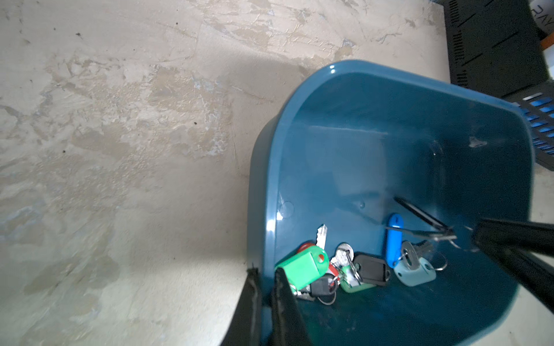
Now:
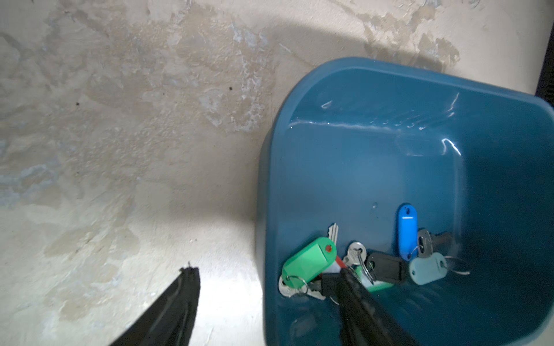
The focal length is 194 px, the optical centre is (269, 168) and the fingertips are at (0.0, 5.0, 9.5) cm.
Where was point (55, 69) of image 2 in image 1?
[46, 127]
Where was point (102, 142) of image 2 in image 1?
[84, 179]
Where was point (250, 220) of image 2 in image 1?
[225, 231]
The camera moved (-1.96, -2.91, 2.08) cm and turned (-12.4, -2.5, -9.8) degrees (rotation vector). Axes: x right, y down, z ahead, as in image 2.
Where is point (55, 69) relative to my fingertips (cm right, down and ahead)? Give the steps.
Match in image 1: (46, 127)
Lens distortion: small, but non-square pixels can throw off triangulation
Depth ≈ 11.3 cm
Right of the camera ≈ -12.5 cm
Down from the camera ≈ -5.4 cm
From the fingertips = (right, down, depth) - fingertips = (-12.5, -5.4, 11.3) - (0.0, 5.0, 9.5) = (-12.5, -10.4, 1.8) cm
Between the fingers? no
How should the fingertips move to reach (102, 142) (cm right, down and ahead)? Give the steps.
Match in image 1: (84, 179)
Lens distortion: small
Corrected for the turn = (84, 179) rotated by (12.4, 2.5, 9.8) degrees = (99, 106)
Parallax in y = 106 - 142 = -36 px
Pixels from centre = 106 - 168 = -62 px
Depth = (focal length · move down - pixels from centre · move ahead) / parallax = (194 · (-2.91) - (-62) · 2.08) / (-36) = (-564.54 - (-128.96)) / (-36) = -435.58 / (-36) = 12.1 cm
Right of the camera = (x - centre x) · depth / focal length = (102 - 269) · 12.1 / 194 = -10.4 cm
Down from the camera = (y - centre y) · depth / focal length = (142 - 168) · 12.1 / 194 = -1.6 cm
From the fingertips = (right, down, depth) - fingertips = (-10.4, -1.6, 12.1) - (0.0, 5.0, 9.5) = (-10.4, -6.6, 2.6) cm
Between the fingers? no
